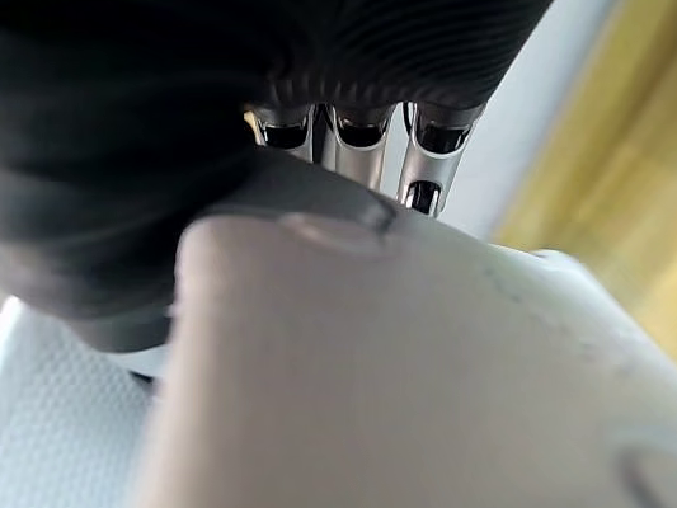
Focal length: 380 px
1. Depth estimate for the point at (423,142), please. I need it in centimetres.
11.3
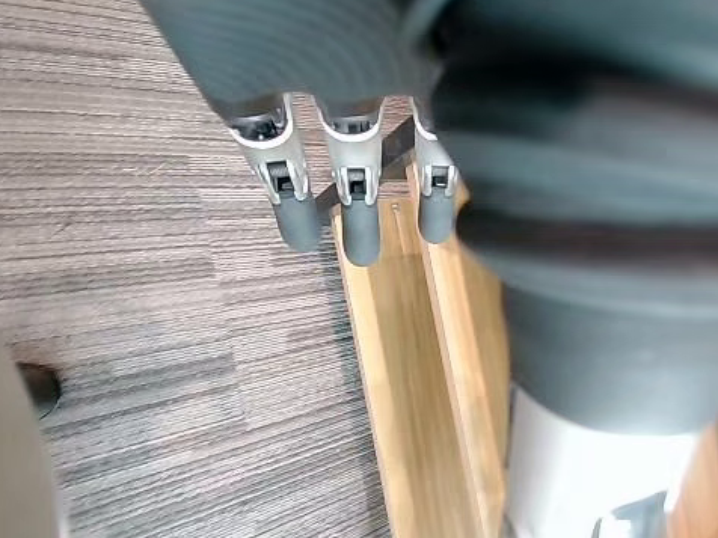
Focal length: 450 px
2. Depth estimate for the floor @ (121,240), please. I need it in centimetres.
52.3
